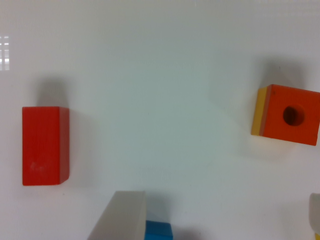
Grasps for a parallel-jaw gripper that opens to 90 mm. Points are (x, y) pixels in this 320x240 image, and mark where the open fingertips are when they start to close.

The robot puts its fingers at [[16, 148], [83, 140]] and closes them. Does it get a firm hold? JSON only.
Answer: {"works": true}

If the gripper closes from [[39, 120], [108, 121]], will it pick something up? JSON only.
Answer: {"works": false, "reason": "finger_hits_object"}

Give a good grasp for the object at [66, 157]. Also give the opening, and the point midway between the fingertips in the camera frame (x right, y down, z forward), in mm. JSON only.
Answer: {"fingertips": [[18, 144], [81, 144]], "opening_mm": 52, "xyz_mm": [-91, 21, 253]}

